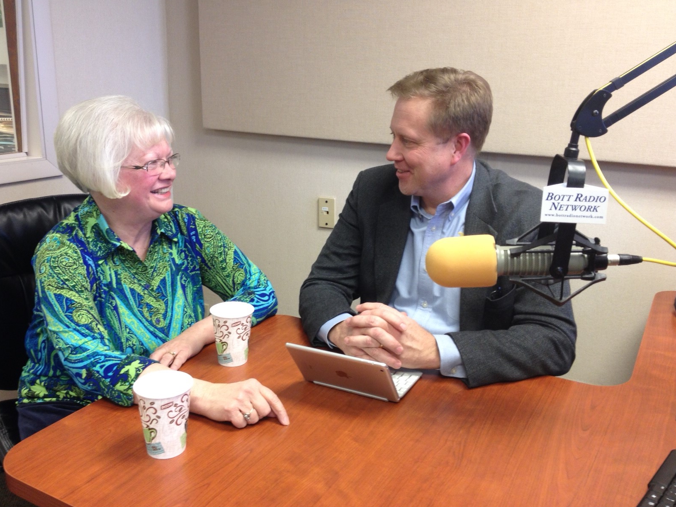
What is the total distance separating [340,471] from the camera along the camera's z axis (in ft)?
3.04

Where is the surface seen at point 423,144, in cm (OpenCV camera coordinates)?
(22, -28, 153)

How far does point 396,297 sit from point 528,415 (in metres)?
0.60

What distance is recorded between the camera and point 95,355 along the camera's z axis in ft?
3.93

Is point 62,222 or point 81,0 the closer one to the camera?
point 62,222

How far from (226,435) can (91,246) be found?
2.03 feet

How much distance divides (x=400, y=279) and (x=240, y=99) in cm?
134

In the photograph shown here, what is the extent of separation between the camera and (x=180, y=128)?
9.34 ft

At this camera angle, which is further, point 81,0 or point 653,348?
point 81,0

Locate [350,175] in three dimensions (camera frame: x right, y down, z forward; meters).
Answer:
(0.05, -0.32, 2.46)

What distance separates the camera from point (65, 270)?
4.30ft

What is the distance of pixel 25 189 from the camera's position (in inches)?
83.7

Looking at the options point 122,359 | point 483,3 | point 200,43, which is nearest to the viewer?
point 122,359

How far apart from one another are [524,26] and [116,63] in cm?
163

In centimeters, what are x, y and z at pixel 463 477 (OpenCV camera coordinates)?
(19, 34, 92)

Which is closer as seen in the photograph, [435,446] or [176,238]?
[435,446]

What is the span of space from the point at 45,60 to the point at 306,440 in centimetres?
183

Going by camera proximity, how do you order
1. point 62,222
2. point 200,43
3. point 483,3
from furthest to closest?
point 200,43 → point 483,3 → point 62,222

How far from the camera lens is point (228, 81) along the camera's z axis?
2582 millimetres

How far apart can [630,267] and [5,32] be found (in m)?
2.28

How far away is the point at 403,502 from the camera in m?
0.86

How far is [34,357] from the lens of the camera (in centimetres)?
144

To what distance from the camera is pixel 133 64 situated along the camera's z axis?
8.51ft
